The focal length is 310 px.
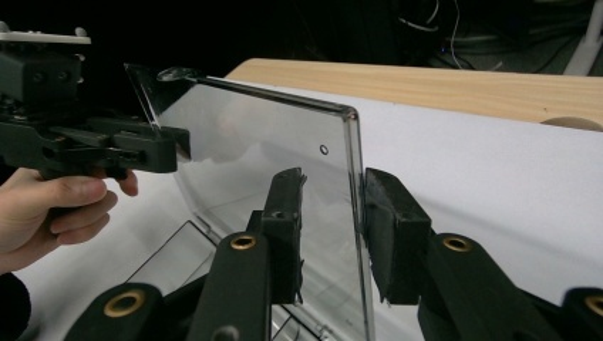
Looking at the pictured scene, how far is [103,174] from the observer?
0.233m

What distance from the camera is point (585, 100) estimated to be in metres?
0.276

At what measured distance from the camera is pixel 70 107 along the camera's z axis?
0.246m

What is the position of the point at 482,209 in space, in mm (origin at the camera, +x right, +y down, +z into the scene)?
(129, 28, 219)

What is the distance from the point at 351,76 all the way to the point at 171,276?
13.63 inches

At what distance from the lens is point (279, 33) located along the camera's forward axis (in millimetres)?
1366

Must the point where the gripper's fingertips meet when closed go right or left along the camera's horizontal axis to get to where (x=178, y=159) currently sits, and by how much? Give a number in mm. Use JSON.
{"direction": "left", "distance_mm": 101}

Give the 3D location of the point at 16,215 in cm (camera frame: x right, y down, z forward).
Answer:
(-19.3, 3.1, 20.8)

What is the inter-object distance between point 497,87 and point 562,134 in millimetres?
110

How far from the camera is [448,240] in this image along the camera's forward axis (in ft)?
0.227

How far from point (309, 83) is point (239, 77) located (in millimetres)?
177

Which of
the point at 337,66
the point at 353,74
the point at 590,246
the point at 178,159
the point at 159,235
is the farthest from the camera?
the point at 337,66

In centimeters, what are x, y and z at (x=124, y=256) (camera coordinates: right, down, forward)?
(-18.9, 9.2, 32.9)

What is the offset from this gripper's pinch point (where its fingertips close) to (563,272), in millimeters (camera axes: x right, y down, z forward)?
(142, 52, 63)

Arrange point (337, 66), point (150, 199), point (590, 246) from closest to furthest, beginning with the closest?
point (590, 246) → point (150, 199) → point (337, 66)

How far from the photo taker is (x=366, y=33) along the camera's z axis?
1326 mm

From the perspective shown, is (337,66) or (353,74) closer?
(353,74)

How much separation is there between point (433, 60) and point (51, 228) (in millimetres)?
1606

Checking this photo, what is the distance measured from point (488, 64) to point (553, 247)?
1.421 meters

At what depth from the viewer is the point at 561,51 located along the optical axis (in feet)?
4.033

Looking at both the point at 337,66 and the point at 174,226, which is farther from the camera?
the point at 337,66

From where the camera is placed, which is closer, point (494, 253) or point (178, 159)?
point (494, 253)

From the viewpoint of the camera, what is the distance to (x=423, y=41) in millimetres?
1423

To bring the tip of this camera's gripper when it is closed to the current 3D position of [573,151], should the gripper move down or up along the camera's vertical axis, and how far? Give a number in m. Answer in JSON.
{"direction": "up", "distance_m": 0.020}

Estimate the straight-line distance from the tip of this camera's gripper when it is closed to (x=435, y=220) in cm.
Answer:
14.8

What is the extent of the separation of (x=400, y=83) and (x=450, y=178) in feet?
0.616

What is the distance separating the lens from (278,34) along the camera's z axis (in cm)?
135.9
